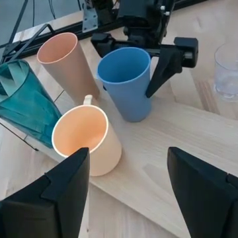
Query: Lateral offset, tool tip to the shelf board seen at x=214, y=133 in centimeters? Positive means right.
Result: +14.9
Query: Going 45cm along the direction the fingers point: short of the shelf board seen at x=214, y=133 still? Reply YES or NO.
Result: NO
